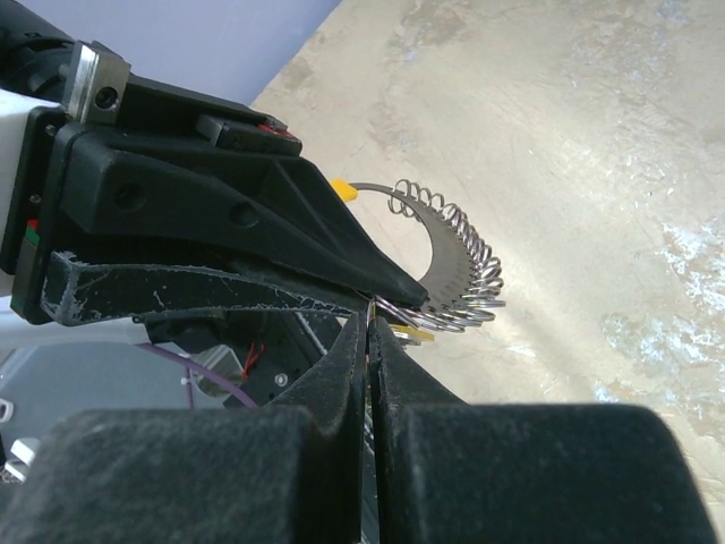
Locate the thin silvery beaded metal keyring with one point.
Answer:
(459,244)

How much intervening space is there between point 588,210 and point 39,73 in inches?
14.93

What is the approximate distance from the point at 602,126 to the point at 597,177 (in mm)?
49

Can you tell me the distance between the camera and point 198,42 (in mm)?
542

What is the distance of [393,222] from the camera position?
1.525ft

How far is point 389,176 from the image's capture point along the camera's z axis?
0.481 m

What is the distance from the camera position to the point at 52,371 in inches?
26.05

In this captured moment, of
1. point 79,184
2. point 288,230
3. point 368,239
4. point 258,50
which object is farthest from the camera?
point 258,50

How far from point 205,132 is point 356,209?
0.343m

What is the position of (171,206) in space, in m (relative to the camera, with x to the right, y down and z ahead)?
(-0.054, -0.019, 0.121)

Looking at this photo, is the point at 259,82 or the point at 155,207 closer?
the point at 155,207

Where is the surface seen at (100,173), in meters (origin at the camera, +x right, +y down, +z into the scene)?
(-0.064, -0.025, 0.104)

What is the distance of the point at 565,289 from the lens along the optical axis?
374 mm

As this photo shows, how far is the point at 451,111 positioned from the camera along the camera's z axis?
465 mm

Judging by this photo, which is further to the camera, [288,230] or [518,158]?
[518,158]

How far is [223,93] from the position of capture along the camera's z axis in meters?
0.605

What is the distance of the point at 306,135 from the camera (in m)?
0.551

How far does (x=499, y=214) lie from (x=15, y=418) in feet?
2.513
